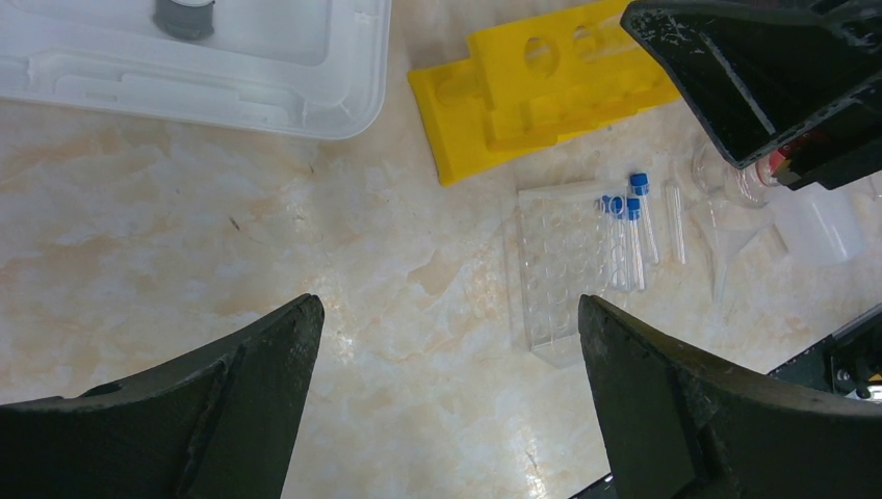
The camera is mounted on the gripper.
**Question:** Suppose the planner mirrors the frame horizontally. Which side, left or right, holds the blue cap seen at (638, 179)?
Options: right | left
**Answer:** left

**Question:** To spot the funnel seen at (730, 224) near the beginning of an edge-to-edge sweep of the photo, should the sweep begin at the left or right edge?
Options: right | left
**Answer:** right

